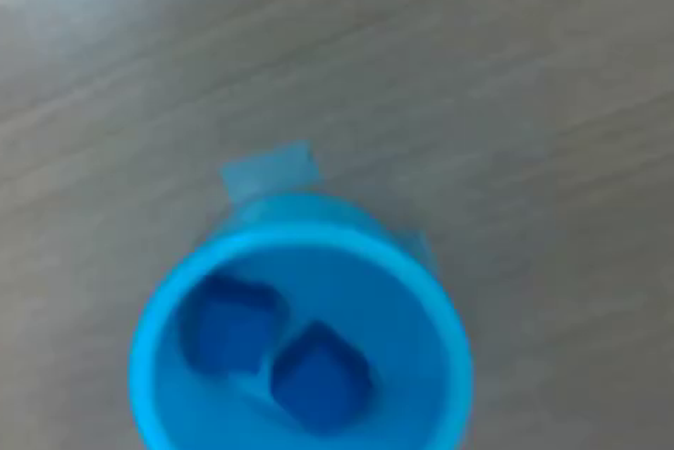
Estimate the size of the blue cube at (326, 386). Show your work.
Real size ~ 3.5 cm
Opposite edges: (286, 346), (357, 417)
Size in the image = sqrt((357 - 286)**2 + (417 - 346)**2) = 100 px
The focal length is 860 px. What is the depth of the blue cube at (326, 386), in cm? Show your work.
Depth = focal length * real size / size in the image = 860 * 3.5 / 100 = 30.1 cm
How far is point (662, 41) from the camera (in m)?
0.291
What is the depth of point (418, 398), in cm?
27.6
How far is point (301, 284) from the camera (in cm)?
31.3
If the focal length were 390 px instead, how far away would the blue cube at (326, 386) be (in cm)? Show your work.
Depth = focal length * real size / size in the image = 390 * 3.5 / 100 = 13.7 cm
